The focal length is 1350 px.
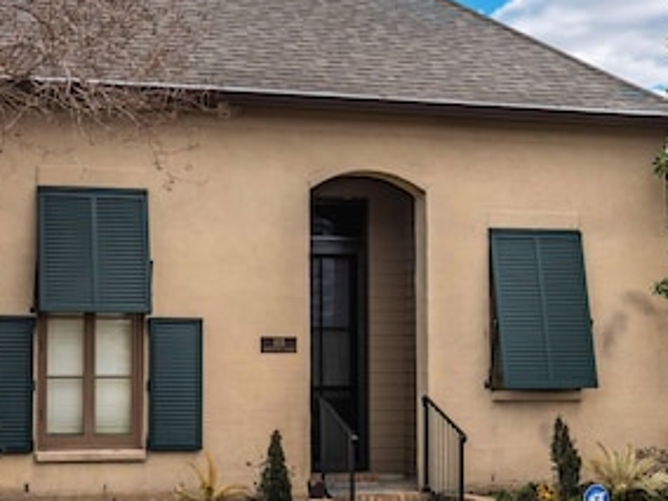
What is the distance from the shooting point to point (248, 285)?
1315cm

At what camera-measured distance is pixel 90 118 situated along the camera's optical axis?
12777mm

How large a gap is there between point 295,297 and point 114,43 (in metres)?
3.15

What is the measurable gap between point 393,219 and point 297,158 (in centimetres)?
174

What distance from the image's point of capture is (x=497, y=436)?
45.1 ft

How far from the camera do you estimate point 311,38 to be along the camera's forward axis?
46.6 feet

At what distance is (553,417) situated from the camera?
13.9 metres

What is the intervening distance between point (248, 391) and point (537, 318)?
3.07 metres

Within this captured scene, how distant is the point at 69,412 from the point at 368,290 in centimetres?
358

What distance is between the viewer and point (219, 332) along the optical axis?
1300 centimetres

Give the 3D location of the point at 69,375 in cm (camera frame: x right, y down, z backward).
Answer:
(-250, 118, -1266)

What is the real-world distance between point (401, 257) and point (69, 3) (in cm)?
495

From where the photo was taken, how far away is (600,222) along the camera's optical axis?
14371mm

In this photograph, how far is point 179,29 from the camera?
1305 centimetres

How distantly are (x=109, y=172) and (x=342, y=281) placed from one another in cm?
310

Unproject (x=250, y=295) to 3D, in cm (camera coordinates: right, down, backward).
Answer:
(-82, 44, -1314)

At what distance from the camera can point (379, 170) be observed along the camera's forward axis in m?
13.6

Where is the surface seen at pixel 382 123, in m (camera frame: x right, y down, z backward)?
(0.49, -1.28, -13.66)
